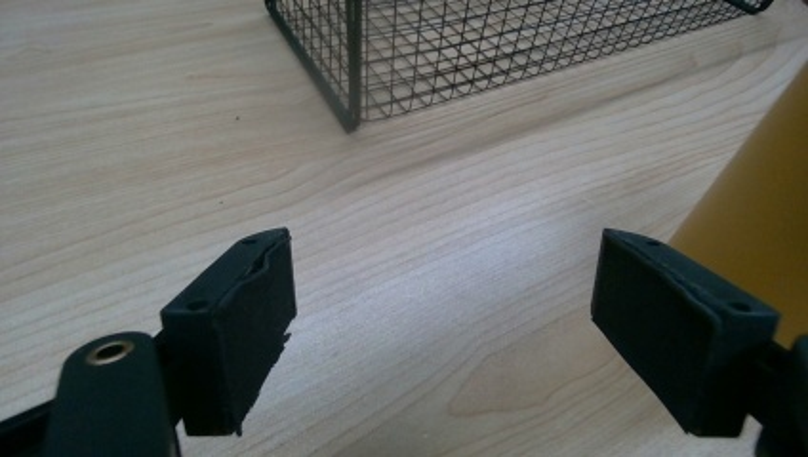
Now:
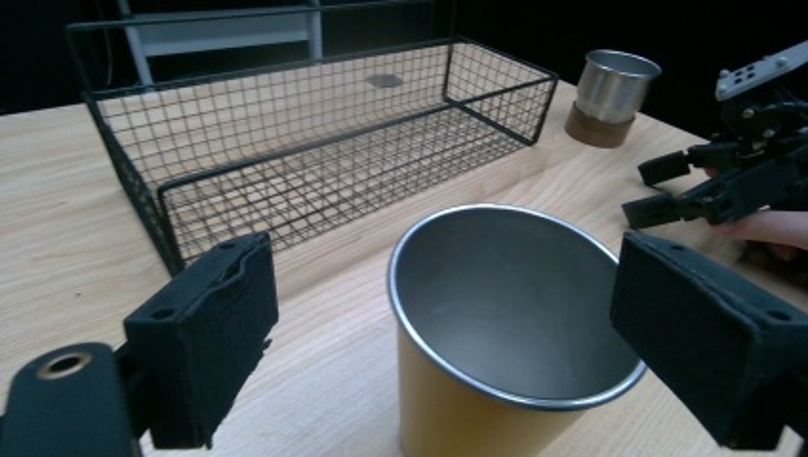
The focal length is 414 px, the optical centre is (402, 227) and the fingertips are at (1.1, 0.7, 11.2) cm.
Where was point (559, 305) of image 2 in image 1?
out of view
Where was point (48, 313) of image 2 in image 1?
[210, 133]
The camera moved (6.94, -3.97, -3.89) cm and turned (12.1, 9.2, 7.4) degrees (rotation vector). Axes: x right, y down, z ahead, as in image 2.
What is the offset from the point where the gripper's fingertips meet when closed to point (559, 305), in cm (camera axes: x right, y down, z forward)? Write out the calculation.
In image 1: out of view, so can't triangulate
Estimated depth ≈ 17.1 cm
Right of the camera = (x - centre x) × depth / focal length = (559 - 402) × 17.1 / 414 = 6.5 cm
Down from the camera = (y - centre y) × depth / focal length = (305 - 227) × 17.1 / 414 = 3.2 cm
From the fingertips = (right, down, depth) - fingertips = (6.5, 3.2, 17.1) - (1.1, 0.7, 11.2) = (5.4, 2.5, 5.9) cm
Would closing now pinch that exact spot? no
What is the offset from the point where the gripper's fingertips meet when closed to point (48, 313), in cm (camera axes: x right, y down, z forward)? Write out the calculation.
In image 1: (210, 133)
Lens distortion: small
Without the rotation = (210, 133) rotated by (-12.1, -9.2, -7.4) degrees = (121, 249)
Parallax in x = 121 - 48 = 73 px
Pixels from centre = 121 - 402 = -281 px
Depth = (focal length × move right - pixels from centre × move ahead) / parallax = (414 × 6.94 - (-281) × (-3.89)) / 73 = (2873.16 - 1093.09) / 73 = 1780.07 / 73 = 24.4 cm
Right of the camera ≈ -21.1 cm
Down from the camera ≈ 5.1 cm
From the fingertips = (right, down, depth) - fingertips = (-21.1, 5.1, 24.4) - (1.1, 0.7, 11.2) = (-22.2, 4.4, 13.2) cm
Would closing now pinch that exact spot? no
